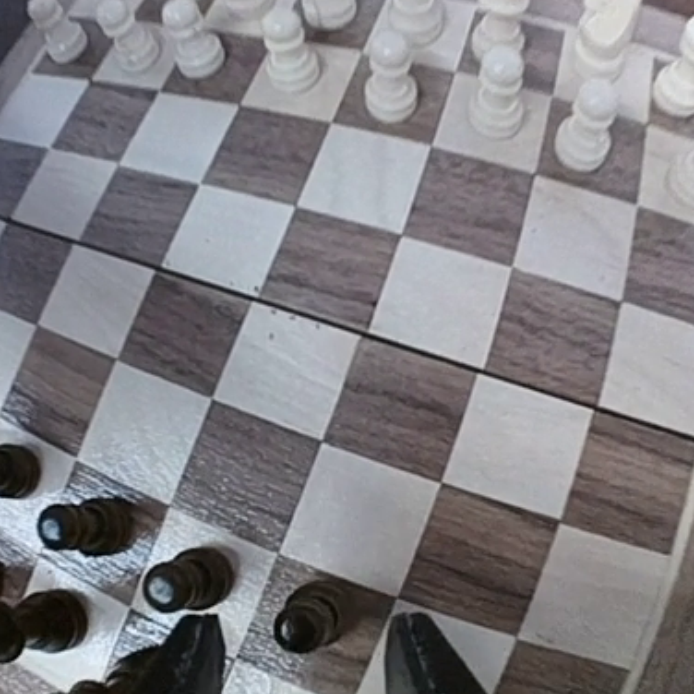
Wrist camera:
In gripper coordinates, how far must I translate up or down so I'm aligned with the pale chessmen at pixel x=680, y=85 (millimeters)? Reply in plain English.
The gripper's vertical error to the pale chessmen at pixel x=680, y=85, expressed in its own frame, is 86 millimeters up.
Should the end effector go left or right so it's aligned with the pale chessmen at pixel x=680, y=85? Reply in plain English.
Compared with the jaws, the pale chessmen at pixel x=680, y=85 is off to the right.
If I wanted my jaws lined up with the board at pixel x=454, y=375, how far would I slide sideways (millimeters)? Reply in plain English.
Compared with the fingertips, the board at pixel x=454, y=375 sits off to the side by 38 millimeters to the right.
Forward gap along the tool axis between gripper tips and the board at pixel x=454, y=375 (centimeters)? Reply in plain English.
In the pointing direction, the distance still to close between the jaws and the board at pixel x=454, y=375 is 7 centimeters.
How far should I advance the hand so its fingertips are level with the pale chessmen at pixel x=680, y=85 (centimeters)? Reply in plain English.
Moving straight along its axis, the tool tip reaches the level of the pale chessmen at pixel x=680, y=85 after 10 centimeters.
